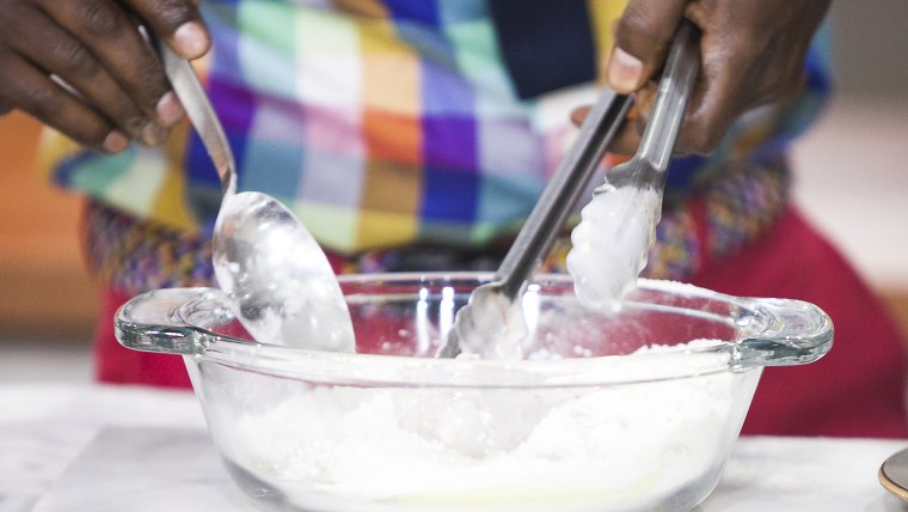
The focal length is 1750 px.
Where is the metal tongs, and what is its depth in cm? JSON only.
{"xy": [580, 180], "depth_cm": 71.6}
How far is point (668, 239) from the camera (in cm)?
94.1
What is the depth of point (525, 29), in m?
0.894
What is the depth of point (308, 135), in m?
0.919
